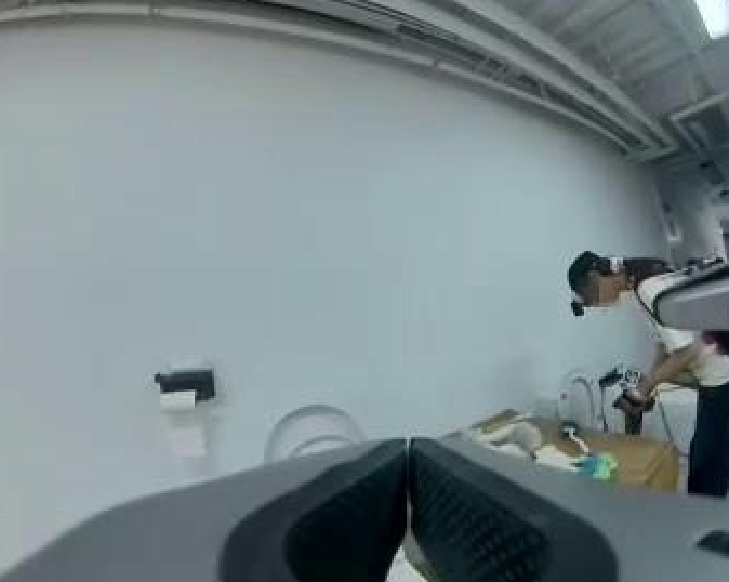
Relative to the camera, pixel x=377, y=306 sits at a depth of 129.8 cm.
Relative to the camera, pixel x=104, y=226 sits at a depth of 93.7 cm.
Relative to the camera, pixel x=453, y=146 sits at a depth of 160.8 cm.
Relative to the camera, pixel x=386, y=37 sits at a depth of 144.3 cm.
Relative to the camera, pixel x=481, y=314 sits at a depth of 152.3 cm.
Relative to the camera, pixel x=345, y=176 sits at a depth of 131.9 cm.
